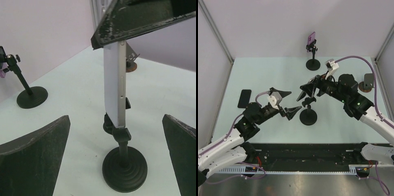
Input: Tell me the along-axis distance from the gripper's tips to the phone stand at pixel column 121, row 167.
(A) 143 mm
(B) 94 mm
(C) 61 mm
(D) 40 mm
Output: (D)
